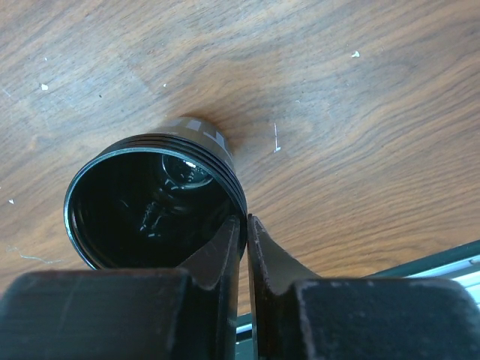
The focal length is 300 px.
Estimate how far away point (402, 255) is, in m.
0.291
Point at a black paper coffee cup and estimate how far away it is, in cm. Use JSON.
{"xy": [151, 200], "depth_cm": 19.8}
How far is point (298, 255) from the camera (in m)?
0.093
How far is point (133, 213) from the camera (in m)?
0.185
